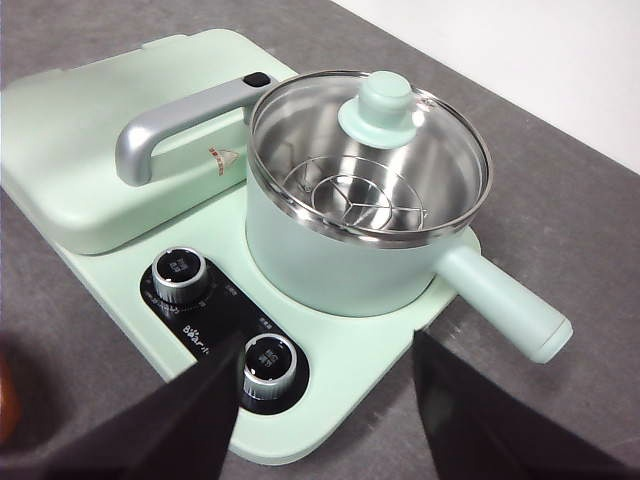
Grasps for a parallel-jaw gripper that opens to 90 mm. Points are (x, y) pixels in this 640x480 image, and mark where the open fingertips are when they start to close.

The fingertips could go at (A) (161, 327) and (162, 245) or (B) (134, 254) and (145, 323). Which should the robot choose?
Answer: A

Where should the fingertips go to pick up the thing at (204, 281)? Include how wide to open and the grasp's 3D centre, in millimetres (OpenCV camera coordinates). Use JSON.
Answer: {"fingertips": [[168, 235], [184, 337]], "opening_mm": 82, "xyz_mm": [-101, 29, 299]}

